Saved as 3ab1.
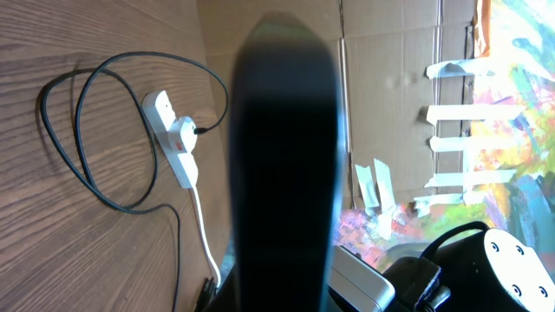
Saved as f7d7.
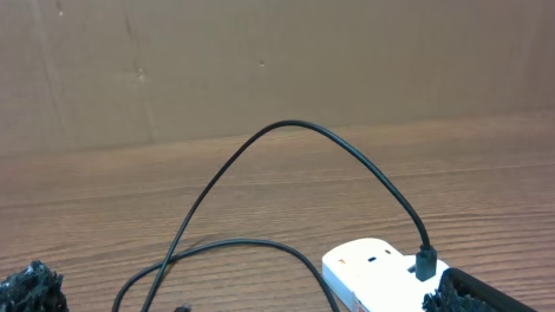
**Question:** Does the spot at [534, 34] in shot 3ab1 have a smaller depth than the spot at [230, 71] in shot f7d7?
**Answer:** no

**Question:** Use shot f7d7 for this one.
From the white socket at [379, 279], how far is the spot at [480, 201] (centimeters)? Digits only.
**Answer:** 22.6

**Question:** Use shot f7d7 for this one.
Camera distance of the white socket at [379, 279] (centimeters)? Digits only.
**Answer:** 27.1

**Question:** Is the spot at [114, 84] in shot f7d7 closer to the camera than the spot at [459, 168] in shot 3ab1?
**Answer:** yes

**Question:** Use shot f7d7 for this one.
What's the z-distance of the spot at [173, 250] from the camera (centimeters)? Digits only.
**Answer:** 37.8

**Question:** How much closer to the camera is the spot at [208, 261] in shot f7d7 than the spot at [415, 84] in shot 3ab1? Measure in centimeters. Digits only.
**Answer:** 56.2

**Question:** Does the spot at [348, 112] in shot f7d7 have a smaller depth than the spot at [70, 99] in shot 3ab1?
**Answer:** no

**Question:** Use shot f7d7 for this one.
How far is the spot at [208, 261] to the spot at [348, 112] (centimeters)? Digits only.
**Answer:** 36.6

